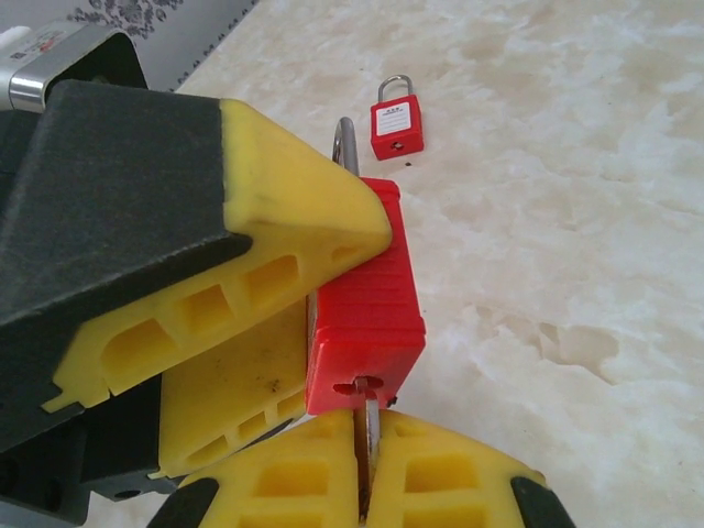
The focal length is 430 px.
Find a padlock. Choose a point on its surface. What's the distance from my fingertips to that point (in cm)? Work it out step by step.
Where the fingertips would meet: at (355, 432), depth ≈ 9.3 cm
Padlock: at (397, 123), depth ≈ 33.7 cm
Ahead = object depth − fingertip depth = 33.7 − 9.3 = 24.4 cm
Right of the fingertips ≈ 3.5 cm
Down from the fingertips ≈ -14.8 cm
Total distance = √(ahead² + right² + down²) = √(24.4² + 3.5² + (-14.8)²) = 28.8 cm
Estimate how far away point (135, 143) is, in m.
0.071
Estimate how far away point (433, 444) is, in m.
0.074
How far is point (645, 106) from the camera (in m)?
0.292
